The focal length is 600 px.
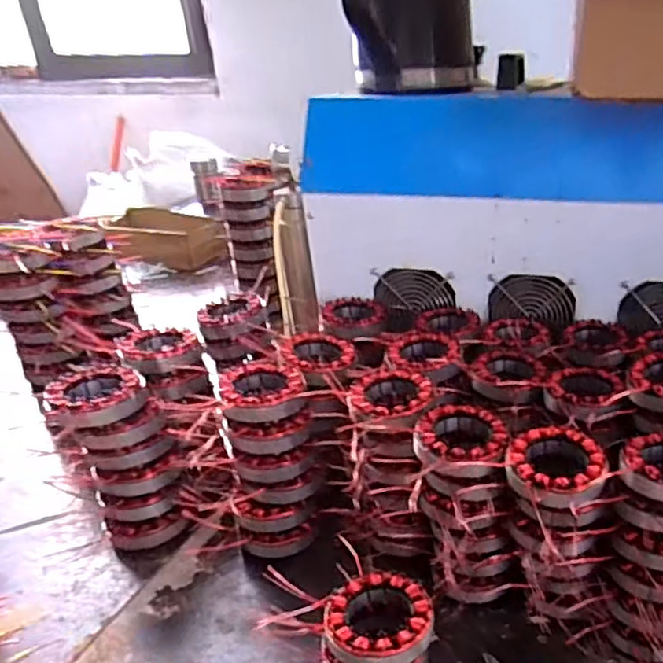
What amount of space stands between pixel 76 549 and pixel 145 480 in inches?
4.75

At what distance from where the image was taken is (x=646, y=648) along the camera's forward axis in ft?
1.49

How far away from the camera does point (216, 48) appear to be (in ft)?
7.58

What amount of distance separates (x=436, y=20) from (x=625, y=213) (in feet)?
1.03

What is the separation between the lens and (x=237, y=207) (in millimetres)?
1239

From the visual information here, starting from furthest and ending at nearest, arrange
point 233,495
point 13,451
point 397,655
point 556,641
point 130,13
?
point 130,13
point 13,451
point 233,495
point 556,641
point 397,655

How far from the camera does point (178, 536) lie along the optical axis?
0.72 meters

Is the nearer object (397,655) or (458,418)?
(397,655)

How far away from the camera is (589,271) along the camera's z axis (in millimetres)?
729

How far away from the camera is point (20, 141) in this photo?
2677mm

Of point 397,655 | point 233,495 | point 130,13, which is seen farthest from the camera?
point 130,13

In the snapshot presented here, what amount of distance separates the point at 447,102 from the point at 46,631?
0.71 metres

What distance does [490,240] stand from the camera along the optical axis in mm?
767

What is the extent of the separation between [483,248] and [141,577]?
55.3cm

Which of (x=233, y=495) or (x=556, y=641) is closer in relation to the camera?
(x=556, y=641)

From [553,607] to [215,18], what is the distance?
219.9cm

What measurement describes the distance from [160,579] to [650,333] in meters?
0.63

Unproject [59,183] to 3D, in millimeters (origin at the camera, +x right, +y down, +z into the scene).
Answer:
(-983, -517, 2737)

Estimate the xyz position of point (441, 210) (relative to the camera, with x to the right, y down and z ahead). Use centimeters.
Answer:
(14.7, -14.5, 78.1)

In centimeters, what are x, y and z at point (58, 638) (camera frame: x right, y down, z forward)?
(-24.8, 29.2, 58.8)

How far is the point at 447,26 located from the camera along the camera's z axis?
77.7cm

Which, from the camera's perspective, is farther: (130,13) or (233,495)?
(130,13)

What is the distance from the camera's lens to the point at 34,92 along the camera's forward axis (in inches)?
100.54
